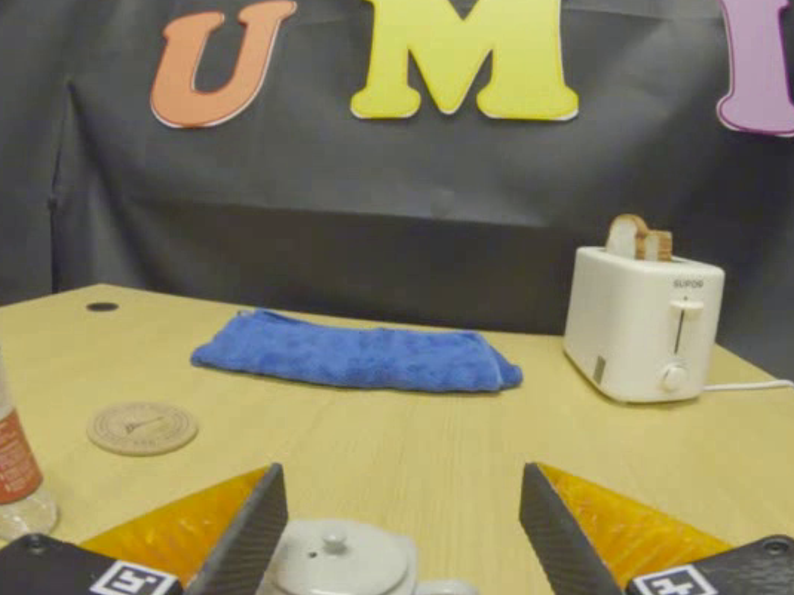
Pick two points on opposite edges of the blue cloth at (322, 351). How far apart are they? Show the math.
Real size ~ 35.7 cm
Edges: (212, 339), (521, 373)
Apparent size = sqrt((521 - 212)**2 + (373 - 339)**2) = 311 px
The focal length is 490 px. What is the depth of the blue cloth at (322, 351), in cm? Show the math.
Depth = focal length * real size / apparent size = 490 * 35.7 / 311 = 56.2 cm
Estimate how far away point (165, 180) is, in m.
0.97
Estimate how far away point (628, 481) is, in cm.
30.7
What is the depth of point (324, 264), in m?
0.87
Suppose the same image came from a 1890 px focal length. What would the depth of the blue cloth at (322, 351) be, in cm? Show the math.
Depth = focal length * real size / apparent size = 1890 * 35.7 / 311 = 217.0 cm
